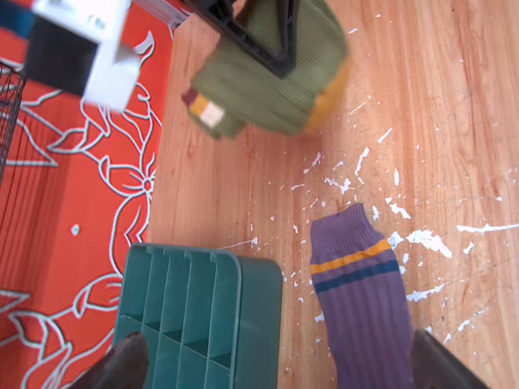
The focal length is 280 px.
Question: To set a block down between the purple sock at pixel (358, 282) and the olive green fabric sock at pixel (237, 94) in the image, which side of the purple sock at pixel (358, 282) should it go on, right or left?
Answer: left

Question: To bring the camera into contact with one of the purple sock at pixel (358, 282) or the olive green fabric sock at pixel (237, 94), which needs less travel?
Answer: the olive green fabric sock

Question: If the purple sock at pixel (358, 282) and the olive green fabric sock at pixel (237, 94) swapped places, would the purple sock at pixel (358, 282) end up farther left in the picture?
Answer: yes

